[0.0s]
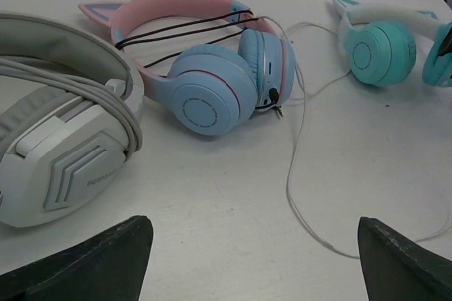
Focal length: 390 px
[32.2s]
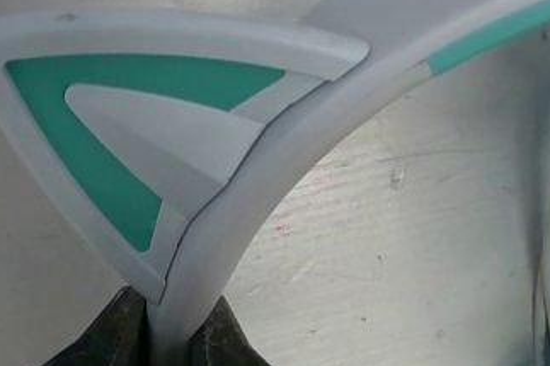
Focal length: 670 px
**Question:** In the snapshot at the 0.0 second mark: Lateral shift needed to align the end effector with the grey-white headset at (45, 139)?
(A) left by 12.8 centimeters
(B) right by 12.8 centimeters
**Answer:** (A)

